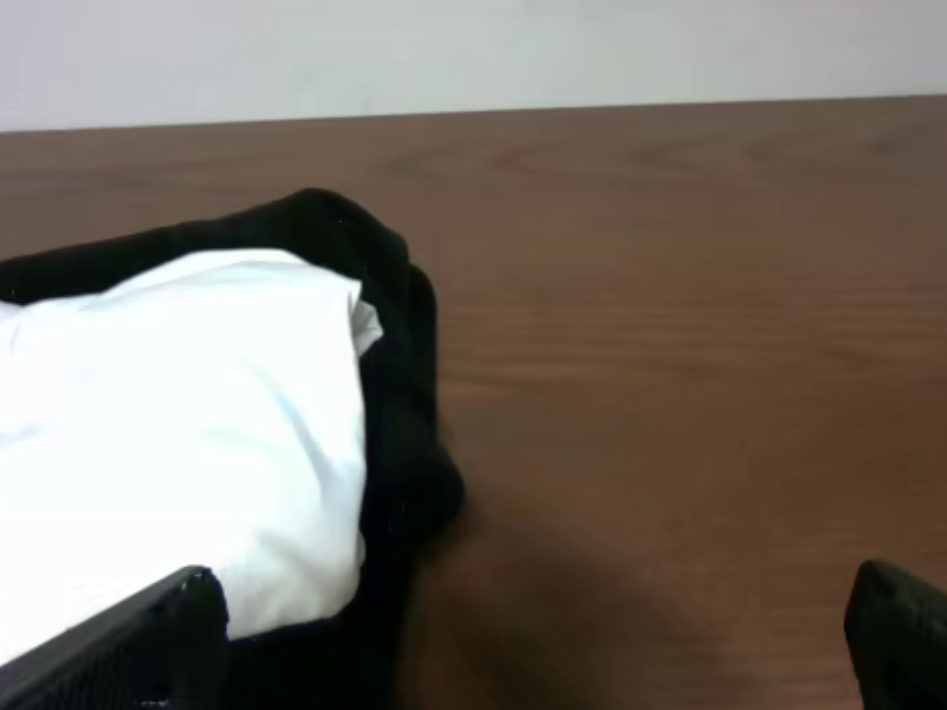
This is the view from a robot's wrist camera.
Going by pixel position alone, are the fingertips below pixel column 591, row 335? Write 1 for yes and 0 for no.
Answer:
1
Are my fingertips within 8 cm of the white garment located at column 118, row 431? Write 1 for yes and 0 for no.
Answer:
0
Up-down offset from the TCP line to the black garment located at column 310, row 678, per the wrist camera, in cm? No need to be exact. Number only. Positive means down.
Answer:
9
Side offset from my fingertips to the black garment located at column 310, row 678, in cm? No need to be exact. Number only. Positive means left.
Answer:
6
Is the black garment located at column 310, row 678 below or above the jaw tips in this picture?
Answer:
below
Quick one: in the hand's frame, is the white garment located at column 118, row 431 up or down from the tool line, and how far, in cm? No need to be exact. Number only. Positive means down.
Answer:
2
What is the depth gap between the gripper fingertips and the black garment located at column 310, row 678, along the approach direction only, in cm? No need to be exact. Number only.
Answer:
6
